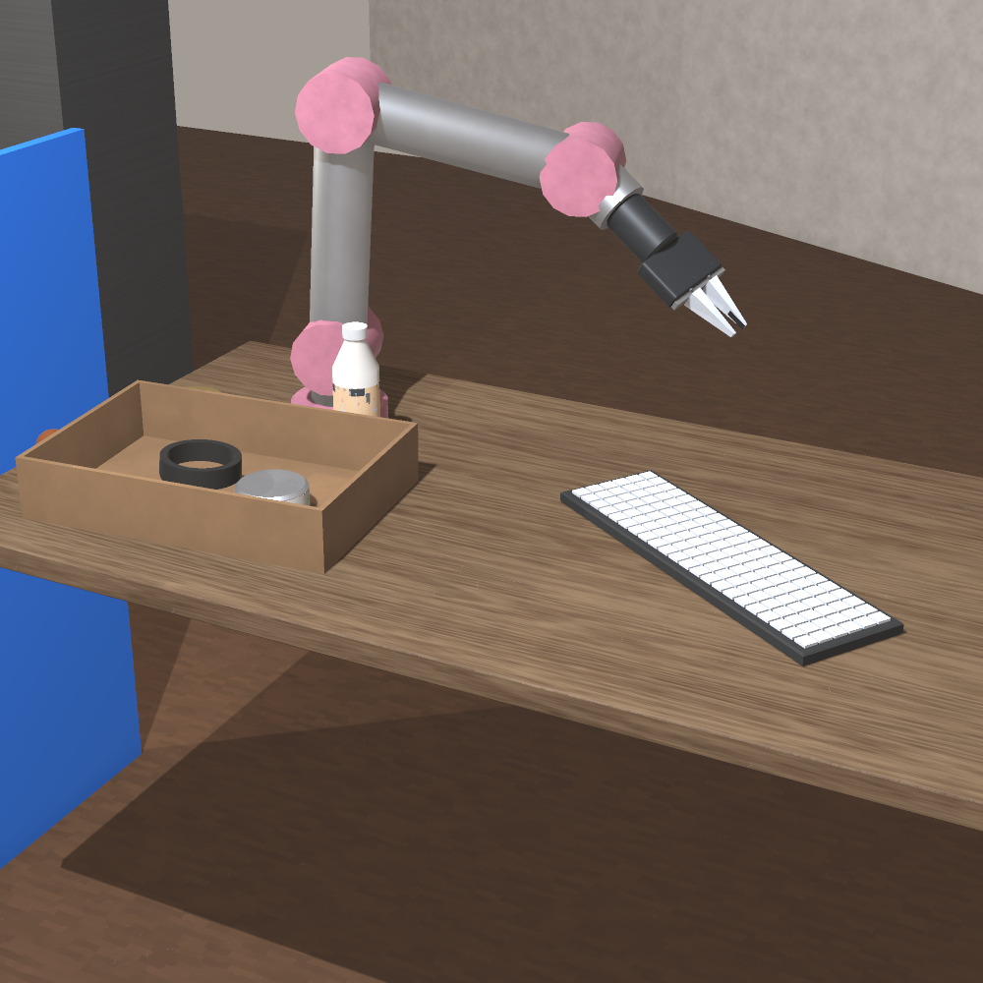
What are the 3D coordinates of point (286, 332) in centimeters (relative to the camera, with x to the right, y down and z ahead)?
(-59.2, -45.8, 492.1)

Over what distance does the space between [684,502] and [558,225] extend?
13.488ft

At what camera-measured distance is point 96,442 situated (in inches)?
80.84

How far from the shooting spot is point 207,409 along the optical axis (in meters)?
2.103

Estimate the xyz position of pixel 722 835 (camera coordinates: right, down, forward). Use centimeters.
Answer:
(37.3, 55.4, 274.8)

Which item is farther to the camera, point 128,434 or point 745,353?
point 745,353

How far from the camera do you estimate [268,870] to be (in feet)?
8.711

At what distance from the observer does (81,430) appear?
201.7 centimetres

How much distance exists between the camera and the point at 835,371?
4.673 meters

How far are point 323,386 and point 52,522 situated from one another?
390 millimetres

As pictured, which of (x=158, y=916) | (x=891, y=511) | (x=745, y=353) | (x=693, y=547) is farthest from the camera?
(x=745, y=353)

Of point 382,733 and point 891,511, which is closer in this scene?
point 891,511

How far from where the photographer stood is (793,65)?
5.630 meters

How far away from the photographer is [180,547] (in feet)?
6.158

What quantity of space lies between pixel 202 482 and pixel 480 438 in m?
0.398

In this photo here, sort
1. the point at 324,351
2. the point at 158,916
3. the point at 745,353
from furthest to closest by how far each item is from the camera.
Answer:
the point at 745,353, the point at 158,916, the point at 324,351

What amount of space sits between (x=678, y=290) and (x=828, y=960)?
3.443ft

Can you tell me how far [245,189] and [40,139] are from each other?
3994 millimetres

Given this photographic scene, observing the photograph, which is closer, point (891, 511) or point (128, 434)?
point (891, 511)

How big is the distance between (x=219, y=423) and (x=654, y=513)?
0.560m

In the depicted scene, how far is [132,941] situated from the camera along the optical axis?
250.1cm

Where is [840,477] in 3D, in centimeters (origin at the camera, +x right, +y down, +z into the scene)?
(42.3, -1.7, 206.3)

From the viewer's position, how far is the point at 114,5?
3154 millimetres
